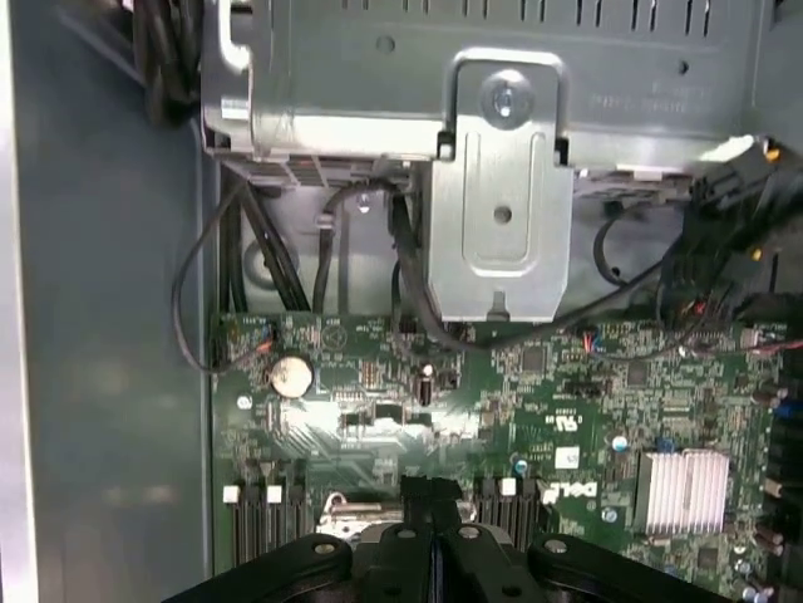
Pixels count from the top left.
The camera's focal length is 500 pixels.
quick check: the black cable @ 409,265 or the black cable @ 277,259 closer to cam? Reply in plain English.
Pretty sure it's the black cable @ 409,265.
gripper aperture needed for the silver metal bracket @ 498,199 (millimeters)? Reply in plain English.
It measures about 49 millimeters.
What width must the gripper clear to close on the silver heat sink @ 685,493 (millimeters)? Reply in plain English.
Maybe 50 millimeters.
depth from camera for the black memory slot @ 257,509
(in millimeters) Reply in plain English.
Roughly 254 millimeters.
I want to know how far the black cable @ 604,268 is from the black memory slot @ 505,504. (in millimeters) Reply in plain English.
About 135 millimeters, straight-line.
